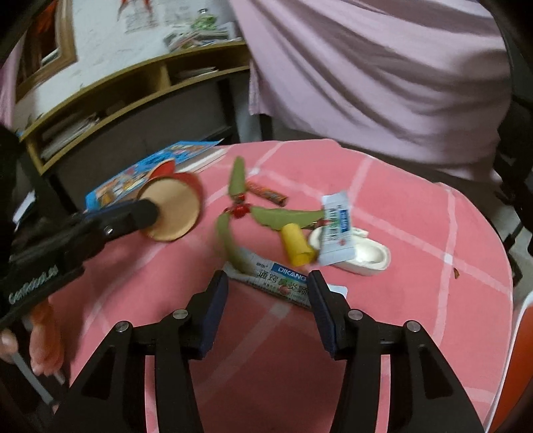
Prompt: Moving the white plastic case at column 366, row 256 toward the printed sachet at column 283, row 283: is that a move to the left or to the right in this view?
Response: Left

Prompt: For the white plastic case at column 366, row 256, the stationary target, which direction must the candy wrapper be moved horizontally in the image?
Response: Right

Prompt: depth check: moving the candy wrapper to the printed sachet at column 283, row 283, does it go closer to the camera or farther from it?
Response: Closer

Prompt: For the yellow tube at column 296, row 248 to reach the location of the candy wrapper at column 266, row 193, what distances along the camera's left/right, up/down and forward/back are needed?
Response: Left 19 millimeters / up 42 millimeters / forward 49 millimeters

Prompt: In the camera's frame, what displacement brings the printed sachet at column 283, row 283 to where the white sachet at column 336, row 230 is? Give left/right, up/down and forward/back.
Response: Right 38 millimeters / up 30 millimeters / forward 17 millimeters

